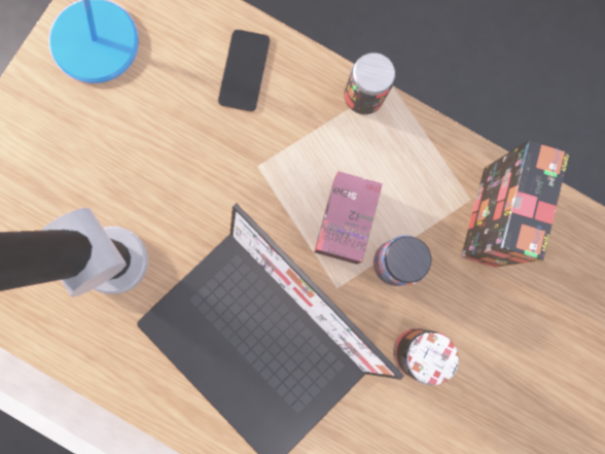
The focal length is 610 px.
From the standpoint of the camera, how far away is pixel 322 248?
0.99 meters

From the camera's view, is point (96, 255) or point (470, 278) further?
point (470, 278)

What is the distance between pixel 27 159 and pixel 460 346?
0.82m

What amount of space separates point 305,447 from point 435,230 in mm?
435

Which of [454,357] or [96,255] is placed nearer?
[96,255]

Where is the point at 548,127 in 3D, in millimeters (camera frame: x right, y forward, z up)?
(848, 2098, 343)

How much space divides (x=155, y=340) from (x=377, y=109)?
1.813 ft

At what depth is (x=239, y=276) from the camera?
3.406ft

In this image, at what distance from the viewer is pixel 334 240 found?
3.271 ft

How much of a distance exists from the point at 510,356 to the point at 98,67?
879 mm

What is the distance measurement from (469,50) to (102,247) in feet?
5.49

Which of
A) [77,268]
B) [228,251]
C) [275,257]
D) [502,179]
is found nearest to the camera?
[77,268]

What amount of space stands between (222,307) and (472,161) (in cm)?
51.4

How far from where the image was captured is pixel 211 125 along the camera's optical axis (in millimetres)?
1080

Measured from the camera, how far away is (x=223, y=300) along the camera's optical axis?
103.2 centimetres

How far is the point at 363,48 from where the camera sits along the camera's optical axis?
2.10m

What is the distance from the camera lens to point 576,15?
2.15 m

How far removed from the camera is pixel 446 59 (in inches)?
82.99

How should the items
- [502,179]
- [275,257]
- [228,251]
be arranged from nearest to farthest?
[275,257] → [502,179] → [228,251]

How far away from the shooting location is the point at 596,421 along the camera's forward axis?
1053 millimetres

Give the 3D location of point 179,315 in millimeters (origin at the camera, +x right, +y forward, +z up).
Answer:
(-208, 1026, -149)

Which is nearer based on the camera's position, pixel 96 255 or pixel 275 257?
pixel 96 255

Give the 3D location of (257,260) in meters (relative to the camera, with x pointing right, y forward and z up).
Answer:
(-0.076, 1.029, -0.058)
